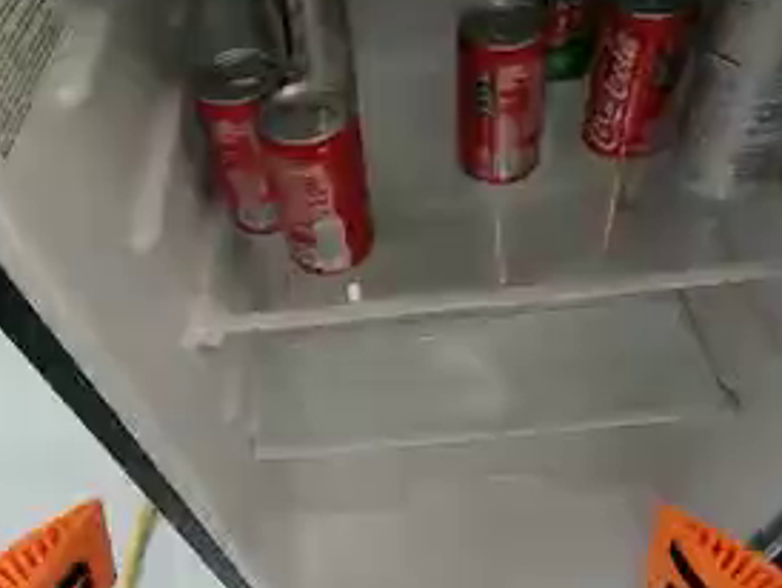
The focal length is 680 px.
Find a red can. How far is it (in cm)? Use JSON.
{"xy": [652, 15], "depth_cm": 39.6}
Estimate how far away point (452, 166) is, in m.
0.504
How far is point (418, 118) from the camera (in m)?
0.535
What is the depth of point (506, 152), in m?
0.448
